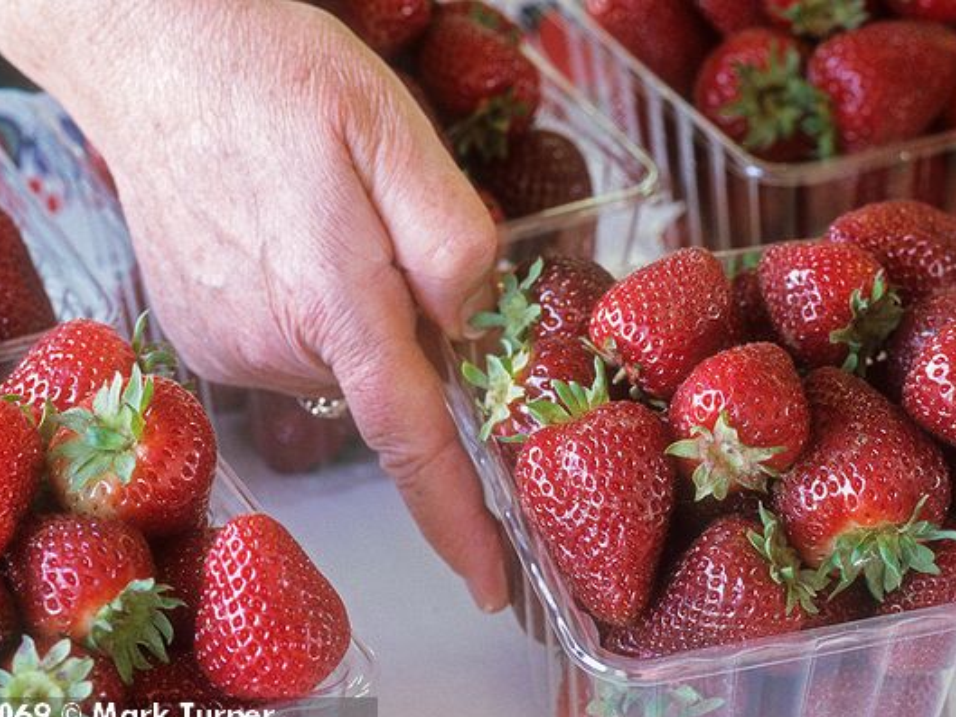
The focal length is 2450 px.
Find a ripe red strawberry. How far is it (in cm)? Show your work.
Pixel: (599, 495)
Edge pixels: (581, 385), (620, 623)
Size in the image = sqrt((620 - 581)**2 + (623 - 385)**2) = 241 px
Actual size ~ 4.6 cm
Depth = focal length * actual size / size in the image = 2450 * 4.6 / 241 = 46.8 cm
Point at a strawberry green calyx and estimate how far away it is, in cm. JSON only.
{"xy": [886, 553], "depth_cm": 46.2}
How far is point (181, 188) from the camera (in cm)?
54.1
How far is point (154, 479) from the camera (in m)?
0.45
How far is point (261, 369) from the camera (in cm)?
55.7
